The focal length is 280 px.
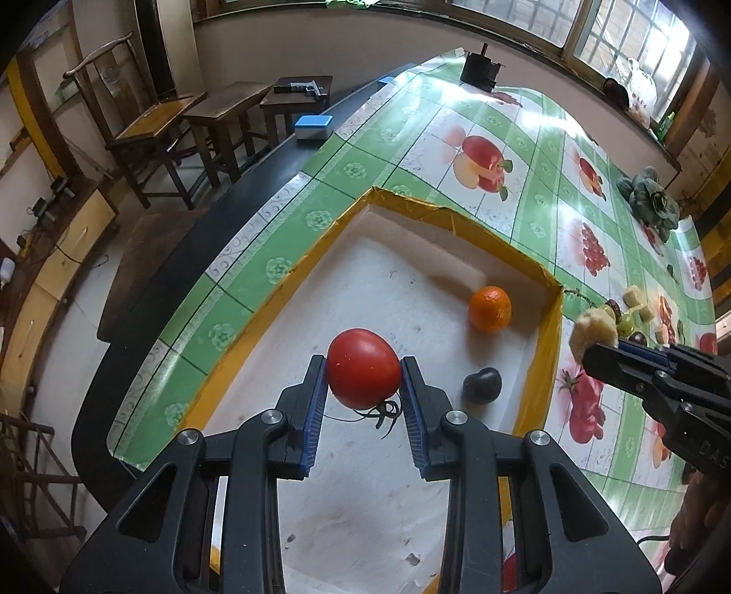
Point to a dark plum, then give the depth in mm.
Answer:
(481, 385), 176 mm

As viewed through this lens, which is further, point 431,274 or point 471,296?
point 431,274

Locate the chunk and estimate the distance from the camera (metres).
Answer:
(592, 331), 0.112 metres

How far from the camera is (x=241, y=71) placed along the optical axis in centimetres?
109.7

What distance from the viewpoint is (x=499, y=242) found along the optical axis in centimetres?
20.1

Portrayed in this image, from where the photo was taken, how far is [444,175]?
27.0cm

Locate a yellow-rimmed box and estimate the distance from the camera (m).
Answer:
(293, 283), 0.186 m

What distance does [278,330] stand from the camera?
196mm

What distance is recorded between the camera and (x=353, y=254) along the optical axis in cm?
22.9

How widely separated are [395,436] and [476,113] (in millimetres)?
386

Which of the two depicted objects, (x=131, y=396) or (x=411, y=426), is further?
(x=131, y=396)

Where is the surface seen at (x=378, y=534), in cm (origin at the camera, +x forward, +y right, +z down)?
(14.1, 1.1, 15.9)

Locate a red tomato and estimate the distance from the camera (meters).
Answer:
(363,373), 0.105 meters

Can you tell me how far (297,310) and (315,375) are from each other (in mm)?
108

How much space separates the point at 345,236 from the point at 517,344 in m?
0.173

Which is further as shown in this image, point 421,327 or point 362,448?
point 421,327

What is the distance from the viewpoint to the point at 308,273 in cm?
19.9

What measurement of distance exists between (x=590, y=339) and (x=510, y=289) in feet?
0.392

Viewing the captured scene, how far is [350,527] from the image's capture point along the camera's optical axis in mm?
142

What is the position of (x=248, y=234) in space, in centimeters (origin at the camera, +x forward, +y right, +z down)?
(20.9, -9.1, -5.1)

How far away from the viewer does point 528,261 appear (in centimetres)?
19.7
